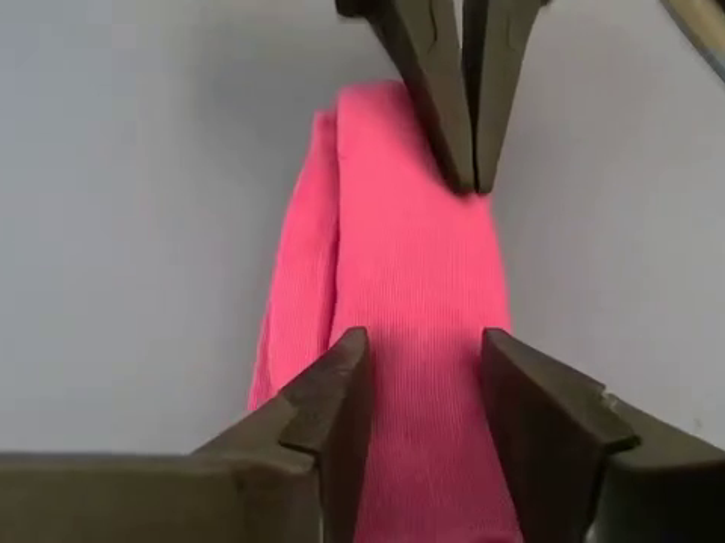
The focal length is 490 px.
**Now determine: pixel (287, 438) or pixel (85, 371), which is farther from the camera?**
Pixel (85, 371).

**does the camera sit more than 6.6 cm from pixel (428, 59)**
Yes.

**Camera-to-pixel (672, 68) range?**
Approx. 21.7 cm.

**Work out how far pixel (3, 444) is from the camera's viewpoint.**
Approx. 11.5 cm.

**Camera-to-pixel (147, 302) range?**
Approx. 13.6 cm.

